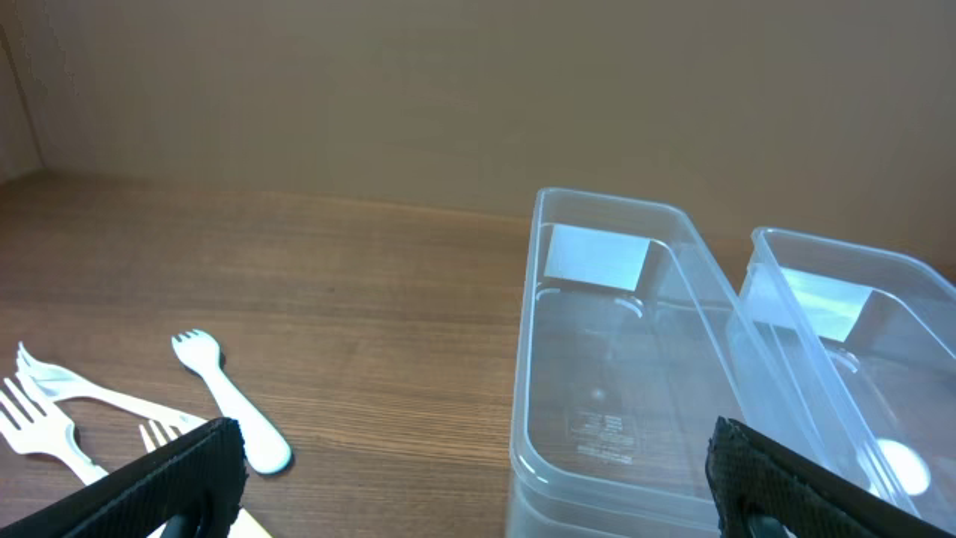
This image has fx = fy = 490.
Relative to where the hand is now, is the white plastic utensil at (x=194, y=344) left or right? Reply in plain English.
Aligning the TCP with the white plastic utensil at (x=194, y=344) requires a shift to the left.
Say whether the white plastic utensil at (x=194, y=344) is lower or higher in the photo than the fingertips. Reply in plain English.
In the photo, the white plastic utensil at (x=194, y=344) appears higher than the fingertips.
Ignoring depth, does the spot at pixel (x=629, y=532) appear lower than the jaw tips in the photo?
Yes.
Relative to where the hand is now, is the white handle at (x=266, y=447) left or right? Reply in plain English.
Aligning the TCP with the white handle at (x=266, y=447) requires a shift to the left.
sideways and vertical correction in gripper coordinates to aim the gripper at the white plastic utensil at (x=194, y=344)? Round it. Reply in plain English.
The alignment correction needed for the white plastic utensil at (x=194, y=344) in the gripper's own frame is 8 inches left and 5 inches down.
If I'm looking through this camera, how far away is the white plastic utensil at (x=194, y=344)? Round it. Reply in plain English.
The range from the camera to the white plastic utensil at (x=194, y=344) is 14 inches.
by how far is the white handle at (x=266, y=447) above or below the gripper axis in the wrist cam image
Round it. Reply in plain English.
Viewed through the wrist-mounted camera, the white handle at (x=266, y=447) is displaced vertically from the gripper's boresight by 6 inches down.
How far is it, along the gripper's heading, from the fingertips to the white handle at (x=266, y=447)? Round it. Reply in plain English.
Ignoring sideways offset, the white handle at (x=266, y=447) is ahead of the fingertips along the gripper's axis by 5 inches.
